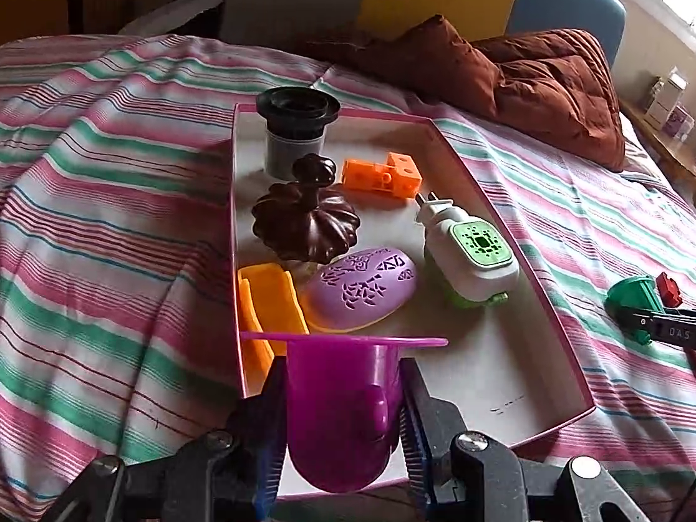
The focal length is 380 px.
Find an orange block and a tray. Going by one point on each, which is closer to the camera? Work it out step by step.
Orange block: pixel (399, 175), depth ~ 28.3 cm
Tray: pixel (509, 370), depth ~ 21.7 cm
Comparison: 21.7 < 28.3
Answer: tray
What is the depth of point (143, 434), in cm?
14.8
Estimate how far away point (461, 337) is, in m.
0.226
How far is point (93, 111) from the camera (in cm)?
29.5
